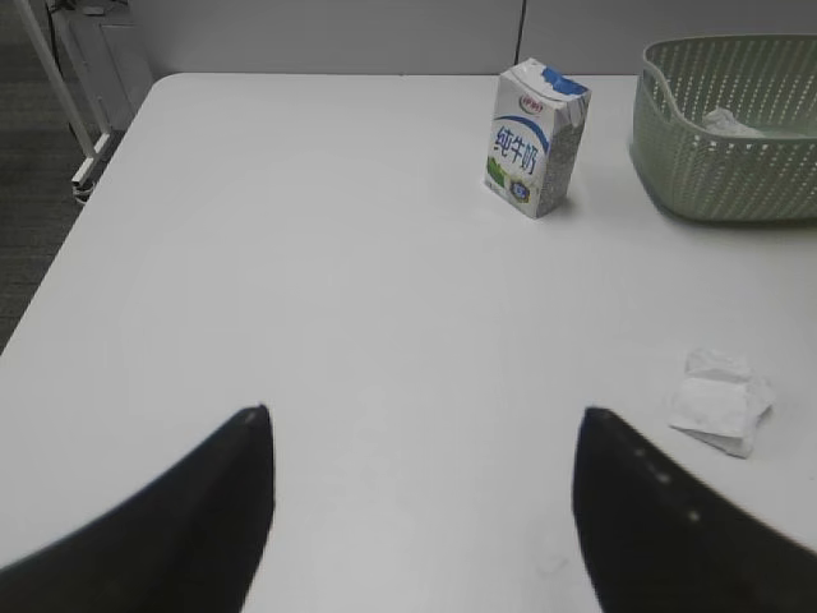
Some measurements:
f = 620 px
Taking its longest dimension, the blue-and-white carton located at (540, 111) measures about 4.3 inches.
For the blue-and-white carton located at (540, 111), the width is 2.8 inches.
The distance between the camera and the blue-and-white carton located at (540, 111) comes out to 18.2 inches.
